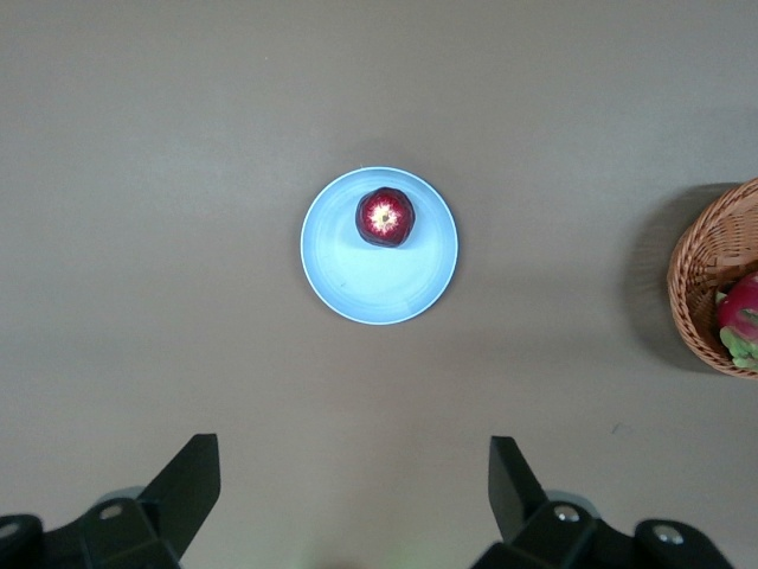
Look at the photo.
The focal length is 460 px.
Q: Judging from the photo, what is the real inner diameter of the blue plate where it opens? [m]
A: 0.189 metres
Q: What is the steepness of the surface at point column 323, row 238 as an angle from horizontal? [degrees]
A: 17 degrees
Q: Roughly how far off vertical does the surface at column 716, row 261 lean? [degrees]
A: 82 degrees
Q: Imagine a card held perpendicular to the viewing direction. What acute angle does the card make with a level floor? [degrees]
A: 9 degrees
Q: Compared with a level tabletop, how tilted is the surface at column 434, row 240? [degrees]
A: 16 degrees
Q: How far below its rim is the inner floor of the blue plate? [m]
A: 0.019 metres
